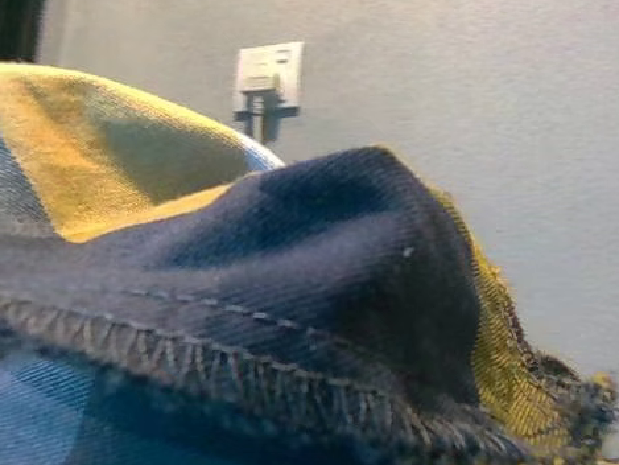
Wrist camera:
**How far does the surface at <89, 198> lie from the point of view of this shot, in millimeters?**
94 mm

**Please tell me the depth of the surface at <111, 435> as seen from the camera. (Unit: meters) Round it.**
0.07 m

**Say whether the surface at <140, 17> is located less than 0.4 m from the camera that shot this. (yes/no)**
no

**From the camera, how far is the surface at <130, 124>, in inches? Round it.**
4 in

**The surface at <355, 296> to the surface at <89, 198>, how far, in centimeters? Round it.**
5 cm

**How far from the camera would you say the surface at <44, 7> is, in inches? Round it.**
35 in

